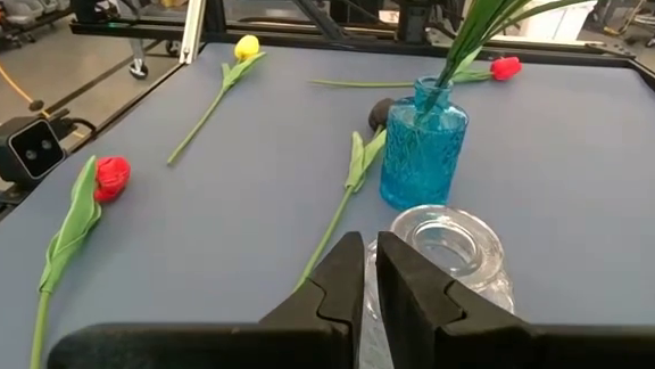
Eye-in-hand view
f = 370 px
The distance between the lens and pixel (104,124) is 44 centimeters.
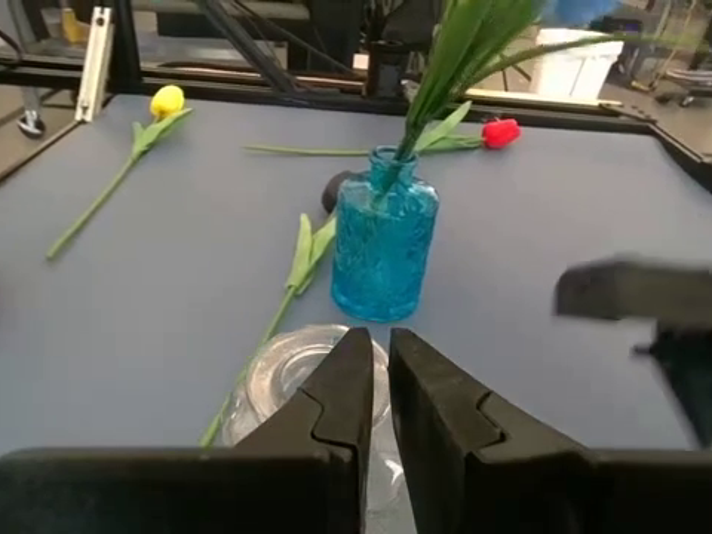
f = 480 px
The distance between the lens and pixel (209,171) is 48 centimeters.
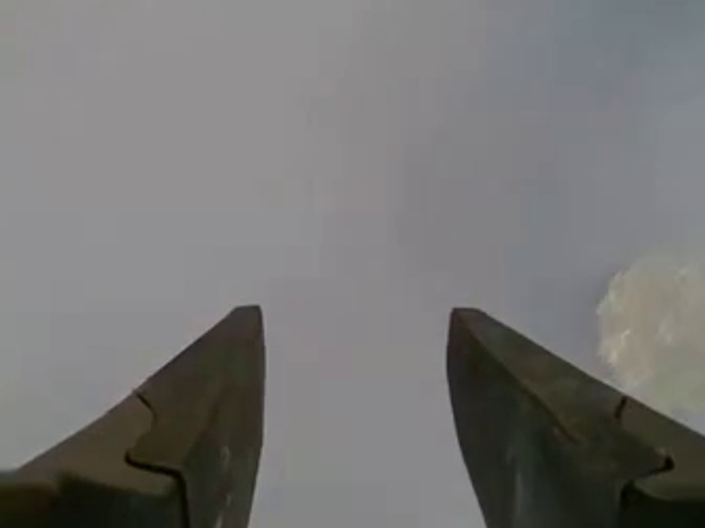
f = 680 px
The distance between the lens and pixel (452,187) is 26 centimeters.
